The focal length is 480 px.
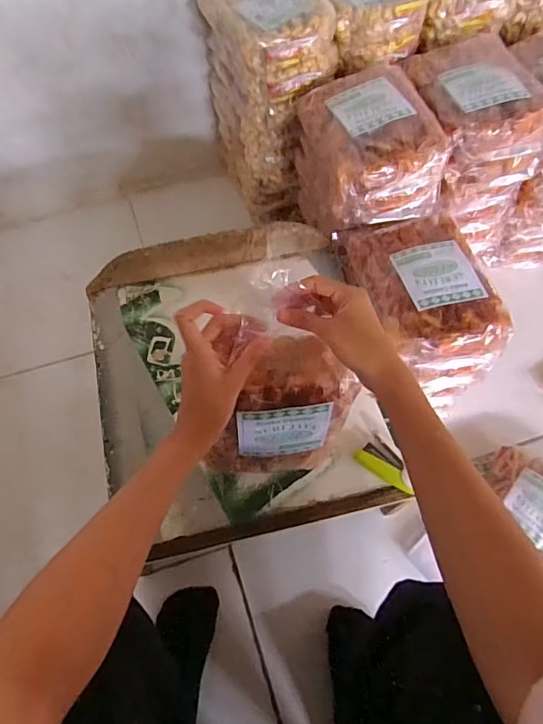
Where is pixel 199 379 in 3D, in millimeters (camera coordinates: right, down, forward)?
(-63, 14, 408)

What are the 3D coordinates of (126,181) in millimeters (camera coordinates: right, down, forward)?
(-333, -413, 1046)

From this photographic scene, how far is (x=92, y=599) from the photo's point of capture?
303 mm

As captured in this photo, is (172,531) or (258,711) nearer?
(172,531)

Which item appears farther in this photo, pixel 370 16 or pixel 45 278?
pixel 45 278

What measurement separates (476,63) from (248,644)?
911mm

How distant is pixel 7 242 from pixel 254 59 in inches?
26.85

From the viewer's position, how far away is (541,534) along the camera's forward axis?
716 mm

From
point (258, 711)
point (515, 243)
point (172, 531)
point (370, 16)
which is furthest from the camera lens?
point (515, 243)

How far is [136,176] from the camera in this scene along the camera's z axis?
3.421ft

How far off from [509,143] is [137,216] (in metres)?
0.733

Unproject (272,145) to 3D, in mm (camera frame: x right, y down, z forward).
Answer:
(-1, -394, 847)

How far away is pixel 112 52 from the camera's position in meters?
0.835

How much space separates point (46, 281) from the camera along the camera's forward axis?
99.3cm

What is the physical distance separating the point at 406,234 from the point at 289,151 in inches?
12.44

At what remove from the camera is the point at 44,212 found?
3.437 ft

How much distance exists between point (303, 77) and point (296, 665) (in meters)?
0.848

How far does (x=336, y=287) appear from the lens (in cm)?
42.2

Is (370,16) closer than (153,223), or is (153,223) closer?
(370,16)

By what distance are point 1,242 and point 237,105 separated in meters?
0.605

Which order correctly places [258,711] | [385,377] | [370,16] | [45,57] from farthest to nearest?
[45,57] → [370,16] → [258,711] → [385,377]

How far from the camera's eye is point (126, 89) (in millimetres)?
896

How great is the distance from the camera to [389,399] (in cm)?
39.9
